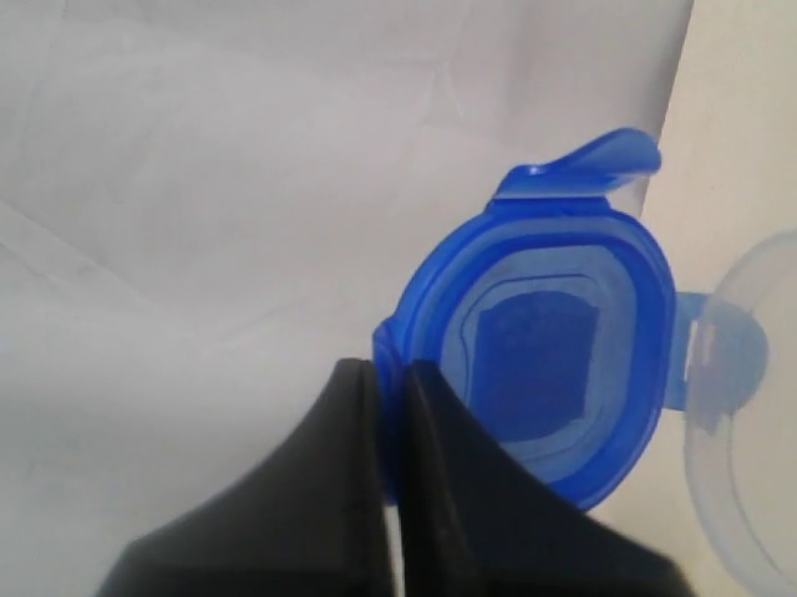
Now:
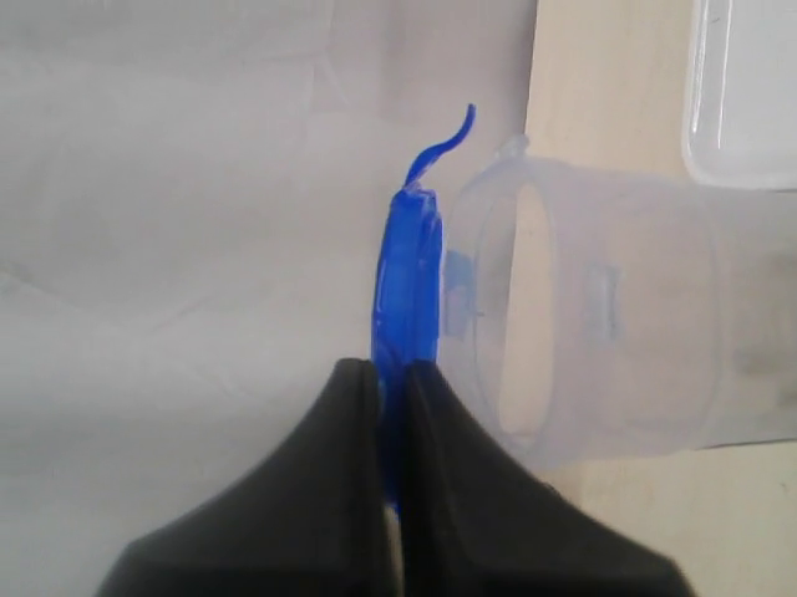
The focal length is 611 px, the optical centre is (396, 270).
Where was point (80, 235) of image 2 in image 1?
[167, 226]
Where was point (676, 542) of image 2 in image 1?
out of view
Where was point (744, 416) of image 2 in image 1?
out of view
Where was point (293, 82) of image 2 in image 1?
[409, 90]
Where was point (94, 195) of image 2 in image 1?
[187, 186]
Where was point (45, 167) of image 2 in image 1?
[141, 150]
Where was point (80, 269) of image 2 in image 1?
[161, 261]
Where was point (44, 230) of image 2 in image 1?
[130, 216]
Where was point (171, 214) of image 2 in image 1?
[263, 215]
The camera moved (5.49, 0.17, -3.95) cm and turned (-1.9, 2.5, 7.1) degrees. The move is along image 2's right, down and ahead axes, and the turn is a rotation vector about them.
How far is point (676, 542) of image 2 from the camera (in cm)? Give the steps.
Same point in image 1: out of view, so can't triangulate
Estimated depth: about 33.7 cm
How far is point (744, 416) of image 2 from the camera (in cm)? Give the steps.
Same point in image 1: out of view, so can't triangulate
Estimated depth: about 14.3 cm
